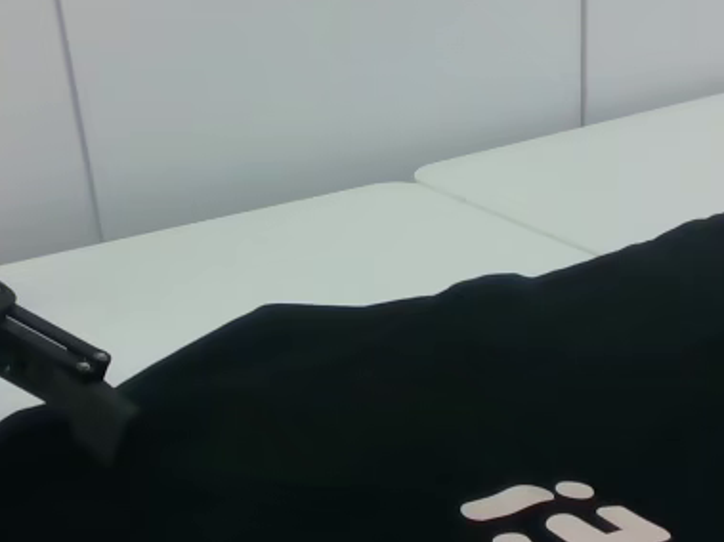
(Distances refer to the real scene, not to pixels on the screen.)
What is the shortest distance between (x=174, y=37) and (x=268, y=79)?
0.243 ft

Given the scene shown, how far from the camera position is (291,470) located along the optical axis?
441 mm

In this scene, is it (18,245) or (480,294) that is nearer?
(480,294)

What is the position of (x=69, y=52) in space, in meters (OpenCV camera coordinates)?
(-0.194, -0.145, 0.771)

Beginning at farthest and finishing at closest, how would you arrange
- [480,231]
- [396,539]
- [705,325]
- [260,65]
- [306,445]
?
[260,65] → [480,231] → [705,325] → [306,445] → [396,539]

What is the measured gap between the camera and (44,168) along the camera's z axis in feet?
2.580

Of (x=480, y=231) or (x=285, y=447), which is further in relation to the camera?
(x=480, y=231)

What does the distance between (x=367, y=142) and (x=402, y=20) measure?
9.2 centimetres

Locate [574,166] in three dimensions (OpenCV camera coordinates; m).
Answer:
(0.147, -0.072, 0.816)

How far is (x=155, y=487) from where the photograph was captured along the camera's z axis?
0.433 meters

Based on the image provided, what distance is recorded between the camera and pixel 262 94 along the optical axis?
833 mm

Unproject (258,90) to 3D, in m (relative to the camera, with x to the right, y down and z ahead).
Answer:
(-0.074, -0.129, 0.831)

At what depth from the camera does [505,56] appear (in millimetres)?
902

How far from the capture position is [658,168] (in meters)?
0.794

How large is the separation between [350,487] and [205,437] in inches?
2.83

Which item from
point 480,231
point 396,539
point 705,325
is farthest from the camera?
point 480,231

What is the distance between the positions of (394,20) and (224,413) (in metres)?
0.450

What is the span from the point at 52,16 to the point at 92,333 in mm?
262

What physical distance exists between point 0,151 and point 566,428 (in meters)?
0.469

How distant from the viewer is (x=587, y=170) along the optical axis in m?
0.808

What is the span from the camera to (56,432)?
1.554ft

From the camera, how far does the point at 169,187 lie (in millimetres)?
825
